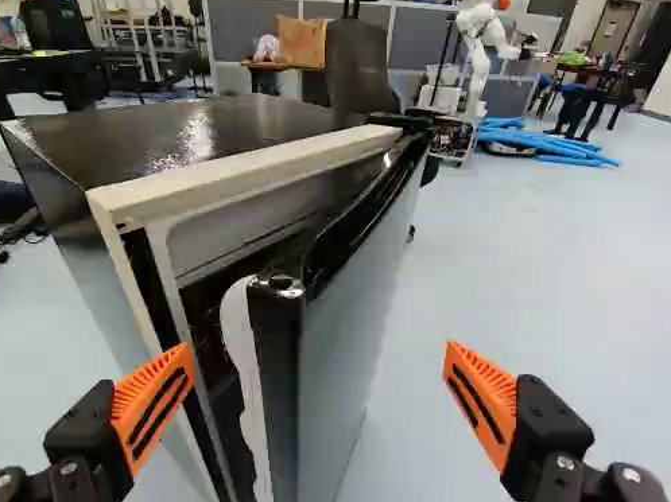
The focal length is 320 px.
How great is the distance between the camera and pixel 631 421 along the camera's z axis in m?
0.986

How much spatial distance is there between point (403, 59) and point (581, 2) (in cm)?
655.2

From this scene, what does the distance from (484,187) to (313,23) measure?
73.47 inches

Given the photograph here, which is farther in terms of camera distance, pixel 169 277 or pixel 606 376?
pixel 606 376

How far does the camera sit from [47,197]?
36.3 centimetres

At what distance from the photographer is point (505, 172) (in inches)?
120.71

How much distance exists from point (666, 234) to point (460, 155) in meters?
1.581

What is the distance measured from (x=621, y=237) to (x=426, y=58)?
258.7 centimetres

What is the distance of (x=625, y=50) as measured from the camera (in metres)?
7.469

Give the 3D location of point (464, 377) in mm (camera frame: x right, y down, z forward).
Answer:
(63, 62, 155)

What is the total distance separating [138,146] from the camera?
36.0cm

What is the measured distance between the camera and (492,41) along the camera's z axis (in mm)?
2764

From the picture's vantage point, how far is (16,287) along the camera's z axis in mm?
1298

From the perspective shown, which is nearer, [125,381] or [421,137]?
[125,381]

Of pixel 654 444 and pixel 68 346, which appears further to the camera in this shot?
pixel 68 346

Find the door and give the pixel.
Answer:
[278, 388]

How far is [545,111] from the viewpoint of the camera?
17.100ft

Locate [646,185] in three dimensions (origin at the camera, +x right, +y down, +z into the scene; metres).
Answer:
(2.787, -0.584, 3.036)
